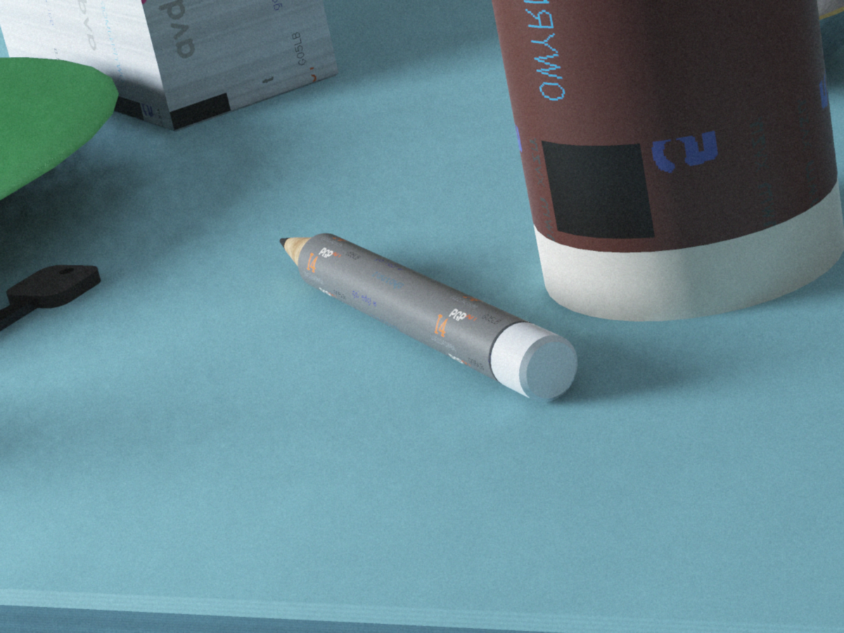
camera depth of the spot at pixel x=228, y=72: 58.8 cm
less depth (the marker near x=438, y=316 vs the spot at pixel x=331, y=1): The marker near x=438, y=316
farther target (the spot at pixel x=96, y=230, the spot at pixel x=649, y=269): The spot at pixel x=96, y=230
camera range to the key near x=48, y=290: 45.3 cm
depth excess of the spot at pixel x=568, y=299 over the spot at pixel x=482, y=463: 5.6 cm
